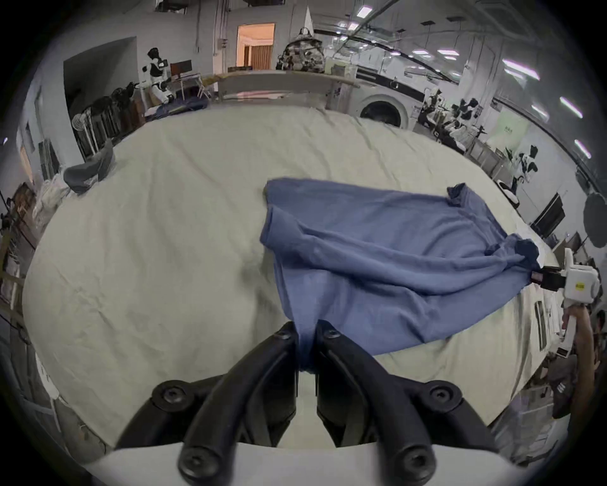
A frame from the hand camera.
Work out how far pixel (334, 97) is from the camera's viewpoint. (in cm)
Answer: about 102 cm
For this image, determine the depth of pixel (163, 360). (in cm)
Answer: about 12 cm
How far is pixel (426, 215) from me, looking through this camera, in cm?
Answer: about 26 cm
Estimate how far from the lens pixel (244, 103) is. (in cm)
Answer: about 63 cm
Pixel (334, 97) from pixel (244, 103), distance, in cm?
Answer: about 76 cm
